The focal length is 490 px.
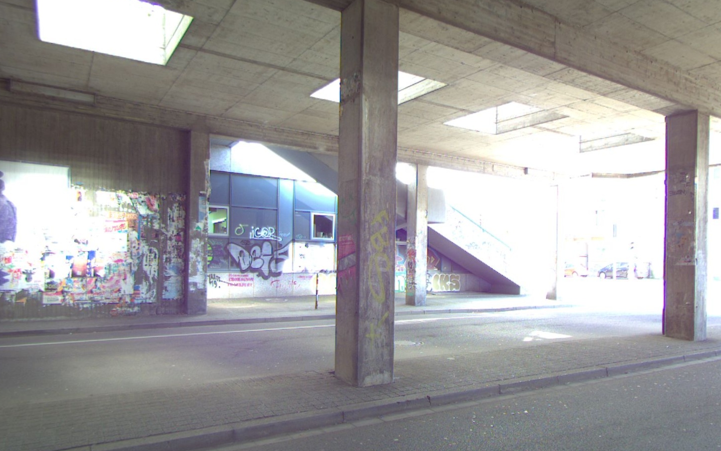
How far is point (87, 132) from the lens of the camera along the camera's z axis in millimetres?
11329

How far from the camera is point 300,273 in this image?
701 inches

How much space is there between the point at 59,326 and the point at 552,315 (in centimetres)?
1152

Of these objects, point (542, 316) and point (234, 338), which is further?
point (542, 316)

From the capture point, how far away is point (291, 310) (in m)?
13.0

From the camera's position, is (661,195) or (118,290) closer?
(661,195)

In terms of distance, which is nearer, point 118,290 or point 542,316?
point 118,290

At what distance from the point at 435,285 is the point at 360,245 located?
16322 mm

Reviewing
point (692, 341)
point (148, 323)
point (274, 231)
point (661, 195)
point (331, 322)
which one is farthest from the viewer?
point (274, 231)

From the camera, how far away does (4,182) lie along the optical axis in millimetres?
10459

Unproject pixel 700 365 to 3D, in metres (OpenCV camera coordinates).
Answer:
(4.75, 1.89, 6.79)

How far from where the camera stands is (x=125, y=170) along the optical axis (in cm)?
1171

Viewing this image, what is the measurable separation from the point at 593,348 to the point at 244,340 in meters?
5.70

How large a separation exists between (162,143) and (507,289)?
1528 cm

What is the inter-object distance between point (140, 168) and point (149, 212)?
40.0 inches

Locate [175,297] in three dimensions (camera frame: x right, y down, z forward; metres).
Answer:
(-4.62, 1.74, 12.17)

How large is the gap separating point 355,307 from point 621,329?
7516mm

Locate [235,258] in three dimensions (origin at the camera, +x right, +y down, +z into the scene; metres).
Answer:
(-4.20, 1.08, 16.49)

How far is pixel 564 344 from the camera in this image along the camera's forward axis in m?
7.65

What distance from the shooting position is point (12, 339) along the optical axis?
8.49 metres

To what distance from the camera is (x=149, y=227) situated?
1193 centimetres

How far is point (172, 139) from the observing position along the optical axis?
1230cm

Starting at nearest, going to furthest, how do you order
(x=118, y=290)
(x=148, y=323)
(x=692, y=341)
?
1. (x=692, y=341)
2. (x=148, y=323)
3. (x=118, y=290)
